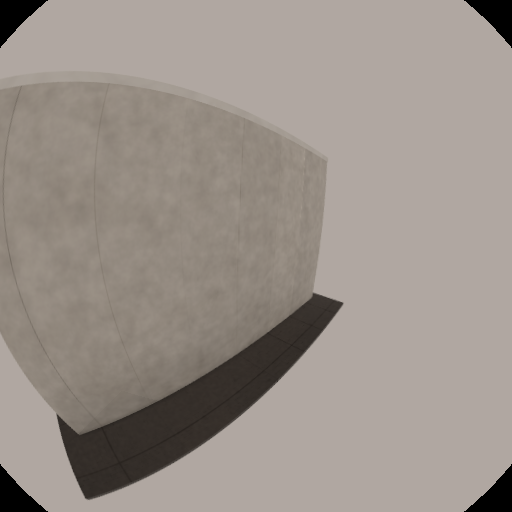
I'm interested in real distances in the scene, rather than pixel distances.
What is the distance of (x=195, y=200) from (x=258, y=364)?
6.186 feet

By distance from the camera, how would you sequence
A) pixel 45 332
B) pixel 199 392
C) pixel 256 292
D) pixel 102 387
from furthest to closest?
pixel 256 292
pixel 199 392
pixel 102 387
pixel 45 332

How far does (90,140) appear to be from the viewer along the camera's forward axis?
0.70 m

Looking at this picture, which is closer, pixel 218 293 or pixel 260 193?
pixel 218 293

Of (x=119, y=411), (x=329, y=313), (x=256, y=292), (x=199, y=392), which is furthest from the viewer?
(x=329, y=313)

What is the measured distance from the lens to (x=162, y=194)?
3.858ft

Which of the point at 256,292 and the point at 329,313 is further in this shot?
the point at 329,313

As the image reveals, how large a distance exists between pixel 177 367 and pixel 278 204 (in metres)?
2.02

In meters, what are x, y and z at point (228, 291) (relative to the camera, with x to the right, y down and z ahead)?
(-0.266, 0.344, 1.892)

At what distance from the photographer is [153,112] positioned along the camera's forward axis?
931 millimetres

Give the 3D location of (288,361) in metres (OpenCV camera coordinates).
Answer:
(0.392, 1.274, 2.149)

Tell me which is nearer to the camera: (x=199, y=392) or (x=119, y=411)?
(x=119, y=411)

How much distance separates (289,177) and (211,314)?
177.8cm

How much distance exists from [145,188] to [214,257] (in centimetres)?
81.3

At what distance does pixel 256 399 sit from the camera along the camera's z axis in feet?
5.28

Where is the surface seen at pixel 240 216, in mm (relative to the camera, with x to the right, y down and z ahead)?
(-142, -361, 1791)

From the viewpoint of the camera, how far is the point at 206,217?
1505 mm

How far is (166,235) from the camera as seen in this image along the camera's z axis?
1275 millimetres

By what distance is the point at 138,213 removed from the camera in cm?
108.0

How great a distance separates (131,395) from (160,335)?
0.69 meters

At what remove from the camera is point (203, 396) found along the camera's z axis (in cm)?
158.4

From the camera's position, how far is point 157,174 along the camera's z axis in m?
1.11

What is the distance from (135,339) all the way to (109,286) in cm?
47.1
